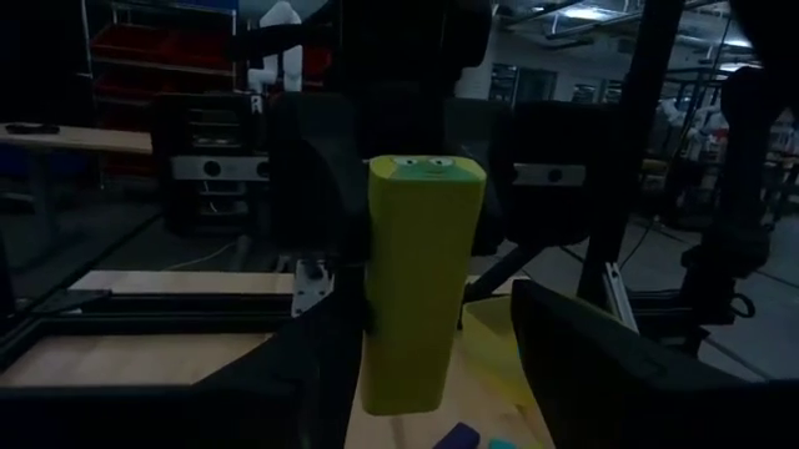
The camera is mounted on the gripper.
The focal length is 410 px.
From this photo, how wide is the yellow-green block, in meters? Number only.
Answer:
0.024
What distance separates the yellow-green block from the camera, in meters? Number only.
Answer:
0.089
